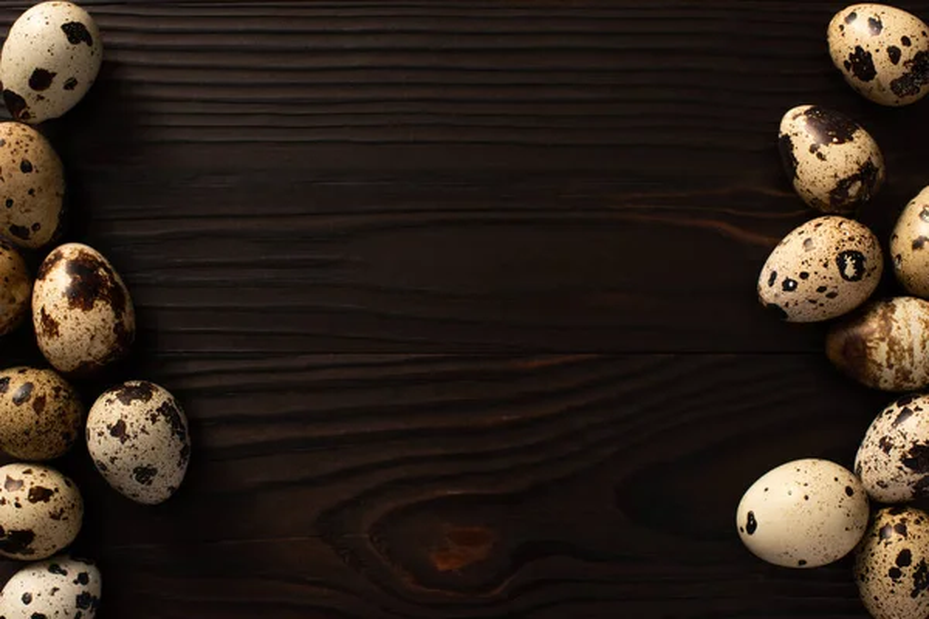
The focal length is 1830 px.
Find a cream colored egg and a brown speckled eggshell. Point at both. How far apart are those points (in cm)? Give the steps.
Cream colored egg: at (81, 310), depth ≈ 45.3 cm
Brown speckled eggshell: at (802, 514), depth ≈ 45.5 cm
Gap in the image plane ≈ 18.6 cm
Depth gap = 45.5 − 45.3 = 0.2 cm
Distance = √(gap in the image plane² + depth gap²) = √(18.6² + 0.2²) = 18.6 cm
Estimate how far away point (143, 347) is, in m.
0.473
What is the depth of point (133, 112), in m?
0.476
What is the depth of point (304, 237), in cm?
47.5
